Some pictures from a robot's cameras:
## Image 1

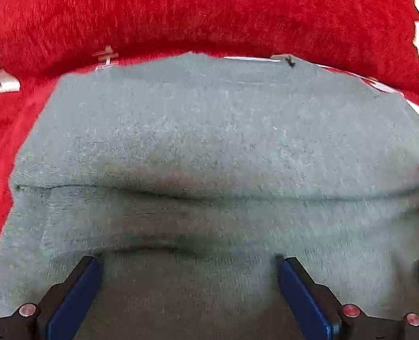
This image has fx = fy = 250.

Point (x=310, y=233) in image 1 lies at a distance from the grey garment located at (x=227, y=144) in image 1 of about 7.4 cm.
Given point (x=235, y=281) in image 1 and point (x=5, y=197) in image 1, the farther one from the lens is point (x=5, y=197) in image 1.
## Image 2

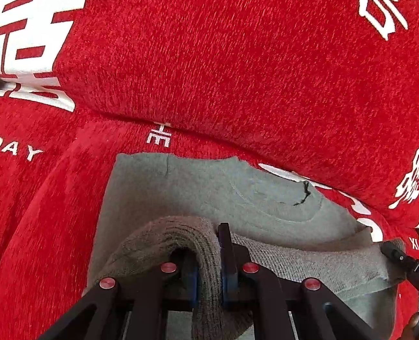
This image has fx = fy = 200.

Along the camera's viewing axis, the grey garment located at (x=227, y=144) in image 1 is 15.6 cm out.
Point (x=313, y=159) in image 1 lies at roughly 15.0 cm from the camera.
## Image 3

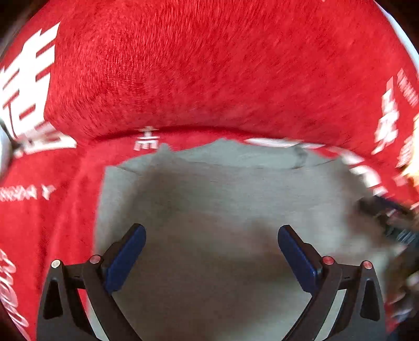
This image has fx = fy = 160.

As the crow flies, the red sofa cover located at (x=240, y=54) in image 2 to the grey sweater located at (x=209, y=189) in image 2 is 16.0 cm.
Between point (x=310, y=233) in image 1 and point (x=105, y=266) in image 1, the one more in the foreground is point (x=105, y=266) in image 1.
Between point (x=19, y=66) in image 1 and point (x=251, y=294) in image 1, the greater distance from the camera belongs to point (x=19, y=66) in image 1.
